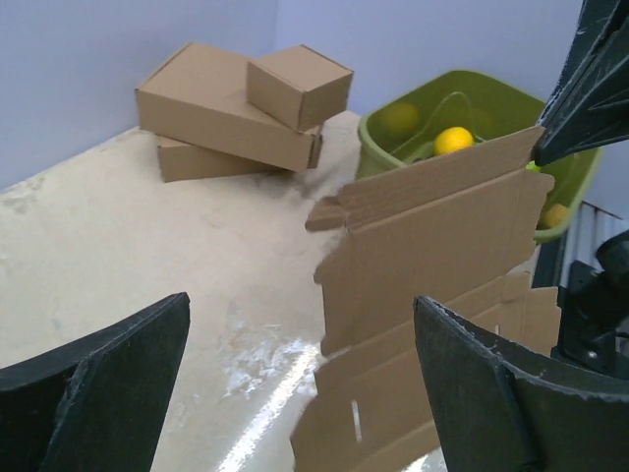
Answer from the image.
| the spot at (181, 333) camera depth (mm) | 139 |
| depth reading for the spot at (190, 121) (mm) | 541 |
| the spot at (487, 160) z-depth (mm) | 202 |
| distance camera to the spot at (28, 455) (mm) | 66 |
